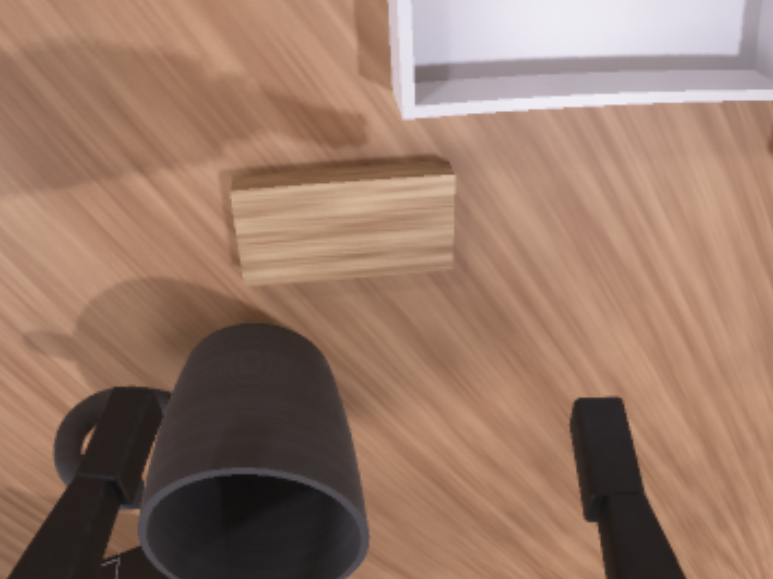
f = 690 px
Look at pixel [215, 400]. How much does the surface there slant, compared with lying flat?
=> 86 deg
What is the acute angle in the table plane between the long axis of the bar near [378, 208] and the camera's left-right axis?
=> 2 deg
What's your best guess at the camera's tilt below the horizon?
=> 56 deg
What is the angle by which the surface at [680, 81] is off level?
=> 88 deg
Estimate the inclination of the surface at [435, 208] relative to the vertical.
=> 90 deg
